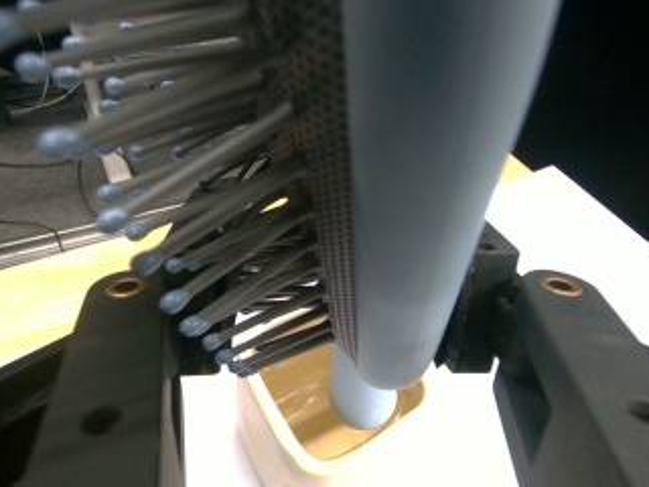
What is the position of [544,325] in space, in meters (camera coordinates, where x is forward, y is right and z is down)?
(0.072, 0.035, 0.013)

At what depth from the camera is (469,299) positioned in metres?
0.089

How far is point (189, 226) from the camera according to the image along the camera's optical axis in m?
0.064

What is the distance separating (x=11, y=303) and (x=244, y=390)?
24.4 centimetres

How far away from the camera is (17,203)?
1.210 meters

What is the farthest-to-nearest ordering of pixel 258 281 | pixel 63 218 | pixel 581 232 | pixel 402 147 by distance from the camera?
1. pixel 63 218
2. pixel 581 232
3. pixel 258 281
4. pixel 402 147

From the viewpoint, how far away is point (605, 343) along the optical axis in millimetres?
68

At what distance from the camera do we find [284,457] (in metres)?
0.189

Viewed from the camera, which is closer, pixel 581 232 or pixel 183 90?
pixel 183 90

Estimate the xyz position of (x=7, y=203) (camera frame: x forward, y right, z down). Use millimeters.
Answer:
(1203, -919, -115)

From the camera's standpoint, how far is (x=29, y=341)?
31.6 centimetres

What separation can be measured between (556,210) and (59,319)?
495 mm

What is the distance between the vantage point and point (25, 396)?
0.066 m

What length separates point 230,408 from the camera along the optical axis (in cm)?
29.4

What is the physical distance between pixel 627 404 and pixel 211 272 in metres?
0.061

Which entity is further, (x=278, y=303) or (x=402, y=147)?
(x=278, y=303)

